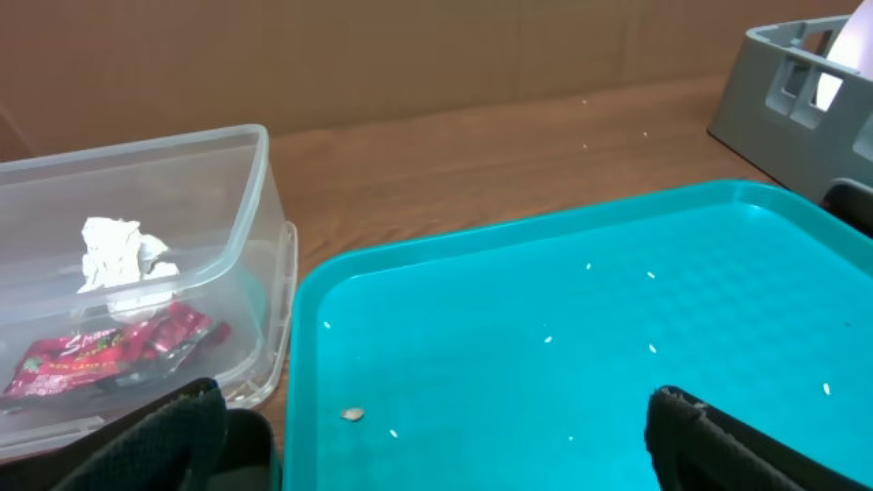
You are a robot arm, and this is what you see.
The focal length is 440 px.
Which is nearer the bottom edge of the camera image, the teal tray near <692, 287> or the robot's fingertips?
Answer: The robot's fingertips.
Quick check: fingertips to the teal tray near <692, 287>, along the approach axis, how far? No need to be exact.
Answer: 20 cm.
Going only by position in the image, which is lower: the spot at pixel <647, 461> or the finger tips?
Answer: The spot at pixel <647, 461>.
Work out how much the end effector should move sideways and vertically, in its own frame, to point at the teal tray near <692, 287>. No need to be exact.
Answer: Right by 18 cm / down by 9 cm.
